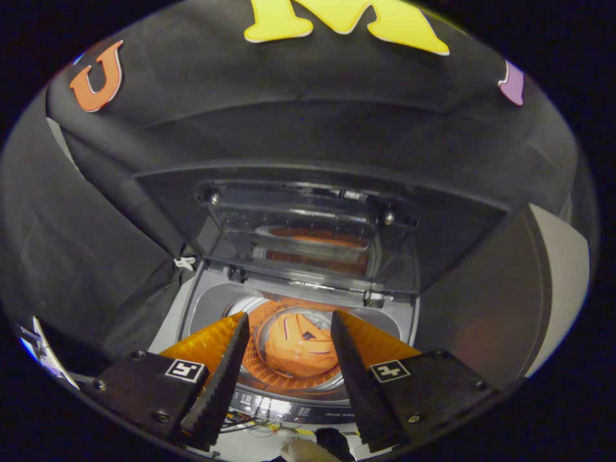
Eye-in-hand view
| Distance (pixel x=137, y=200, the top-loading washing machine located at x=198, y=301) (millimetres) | 683 |
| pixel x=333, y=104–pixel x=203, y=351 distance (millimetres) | 470 |
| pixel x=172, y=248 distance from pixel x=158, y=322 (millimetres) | 593 |
